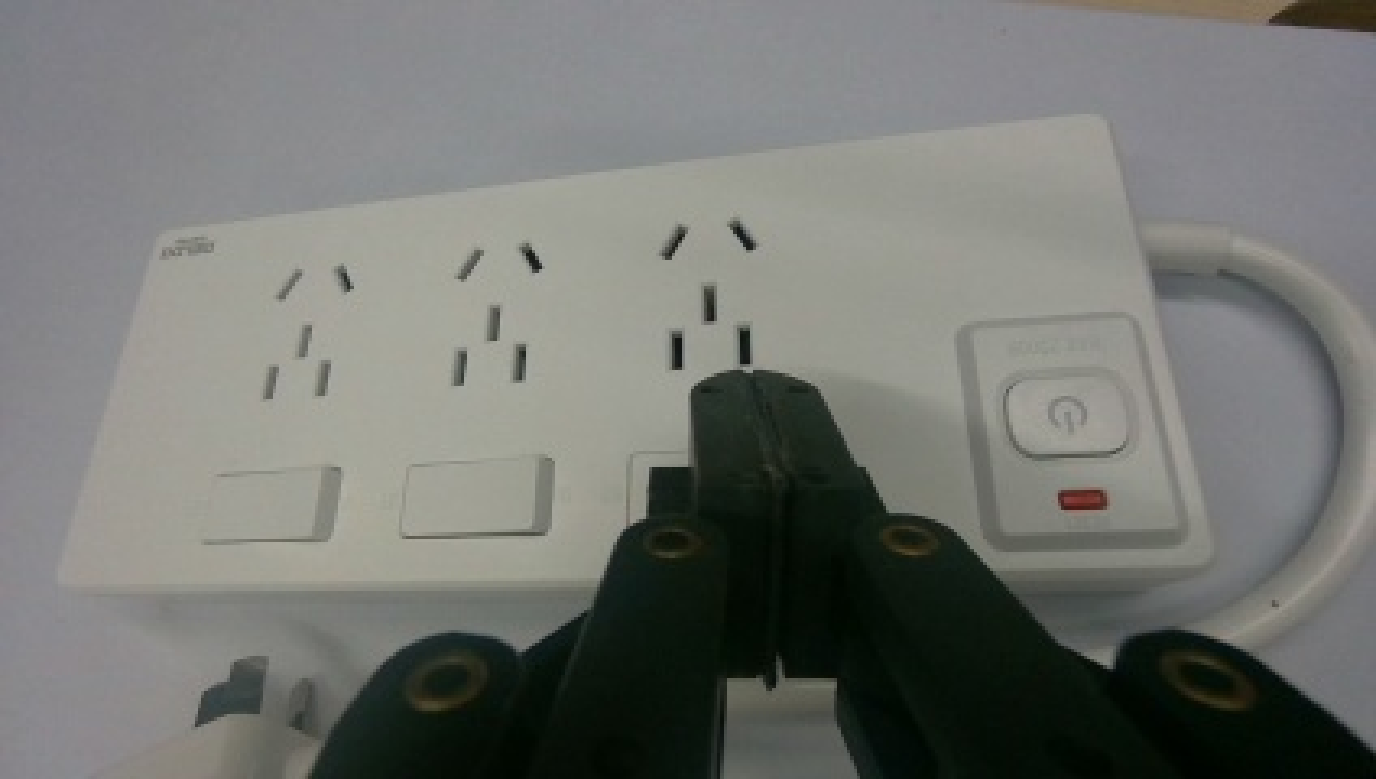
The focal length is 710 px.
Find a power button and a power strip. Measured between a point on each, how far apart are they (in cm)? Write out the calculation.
Power button: pixel (1069, 410), depth ≈ 11.1 cm
Power strip: pixel (413, 365), depth ≈ 14.2 cm
Difference in the image plane ≈ 11.6 cm
Depth difference = 14.2 - 11.1 = 3.1 cm
Distance = √(difference in the image plane² + depth difference²) = √(11.6² + 3.1²) = 12.0 cm
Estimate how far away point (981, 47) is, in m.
0.168
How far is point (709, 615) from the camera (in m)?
0.063
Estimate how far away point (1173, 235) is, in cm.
13.2
